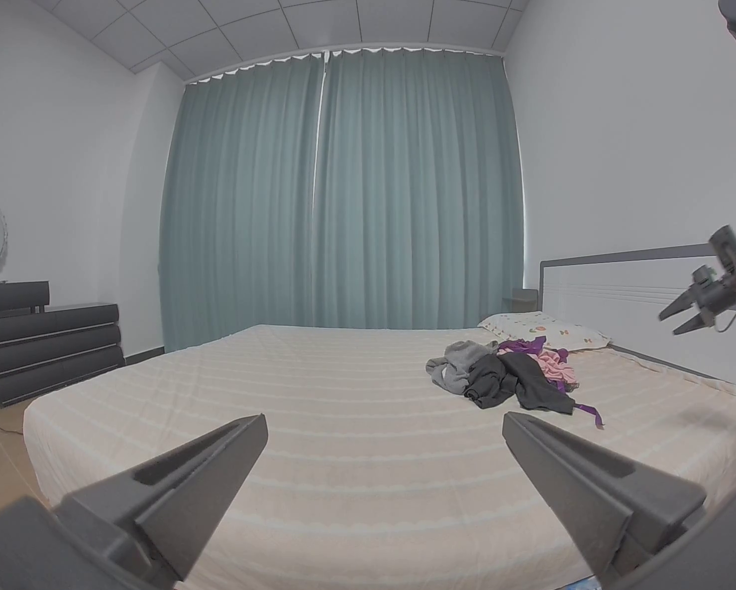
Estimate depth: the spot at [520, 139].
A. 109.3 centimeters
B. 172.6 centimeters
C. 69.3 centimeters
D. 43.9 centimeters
B
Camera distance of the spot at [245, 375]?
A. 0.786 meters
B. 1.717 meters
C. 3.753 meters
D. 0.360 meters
A
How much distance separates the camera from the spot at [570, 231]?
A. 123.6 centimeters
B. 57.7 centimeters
A
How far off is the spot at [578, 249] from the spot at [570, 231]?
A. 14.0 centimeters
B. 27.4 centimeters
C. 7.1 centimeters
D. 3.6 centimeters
A
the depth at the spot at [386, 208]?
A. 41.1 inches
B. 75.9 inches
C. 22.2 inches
B
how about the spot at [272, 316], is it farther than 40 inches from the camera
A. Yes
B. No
A
